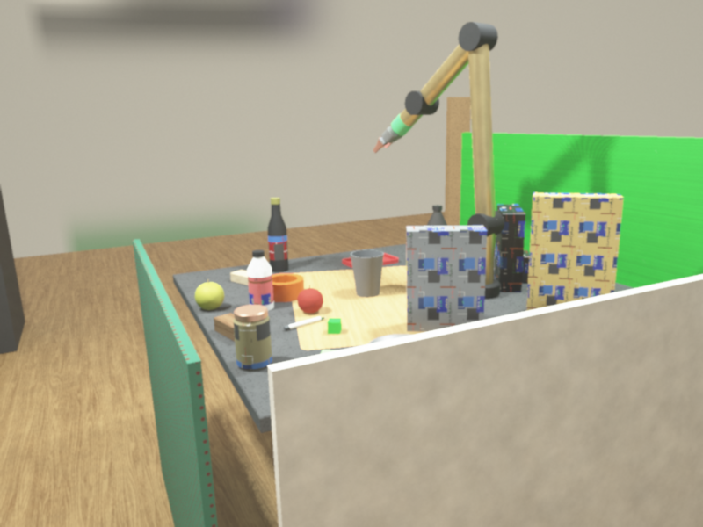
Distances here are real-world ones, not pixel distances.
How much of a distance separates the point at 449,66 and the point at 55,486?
1.789 meters

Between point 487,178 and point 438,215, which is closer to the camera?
point 487,178

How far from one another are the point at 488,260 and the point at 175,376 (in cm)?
82.9

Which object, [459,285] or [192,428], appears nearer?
[192,428]

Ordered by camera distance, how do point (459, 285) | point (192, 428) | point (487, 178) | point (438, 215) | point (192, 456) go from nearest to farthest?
point (192, 428) → point (192, 456) → point (459, 285) → point (487, 178) → point (438, 215)

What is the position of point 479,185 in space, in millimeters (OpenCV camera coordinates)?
(323, -197, 1421)

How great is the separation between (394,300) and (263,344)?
0.488m

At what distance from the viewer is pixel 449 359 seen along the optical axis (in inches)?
35.01

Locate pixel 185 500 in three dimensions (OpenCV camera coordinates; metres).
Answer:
(-0.343, 0.491, 1.166)

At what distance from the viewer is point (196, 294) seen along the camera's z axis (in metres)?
1.414

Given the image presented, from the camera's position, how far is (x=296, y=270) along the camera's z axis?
1.782 metres

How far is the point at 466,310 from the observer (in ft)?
4.048

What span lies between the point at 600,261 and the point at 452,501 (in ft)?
2.086

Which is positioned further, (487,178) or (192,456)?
(487,178)

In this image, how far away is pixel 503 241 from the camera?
148.3 cm

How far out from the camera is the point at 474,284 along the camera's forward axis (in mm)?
1217

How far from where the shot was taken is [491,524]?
101.7cm

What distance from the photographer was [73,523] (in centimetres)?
167.5

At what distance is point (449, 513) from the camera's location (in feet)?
3.165

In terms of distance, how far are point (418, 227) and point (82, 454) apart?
5.142 ft

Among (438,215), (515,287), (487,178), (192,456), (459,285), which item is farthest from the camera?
(438,215)

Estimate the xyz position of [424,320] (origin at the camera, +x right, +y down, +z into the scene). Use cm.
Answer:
(16.3, 12.6, 124.7)

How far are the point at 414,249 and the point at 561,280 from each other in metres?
0.366
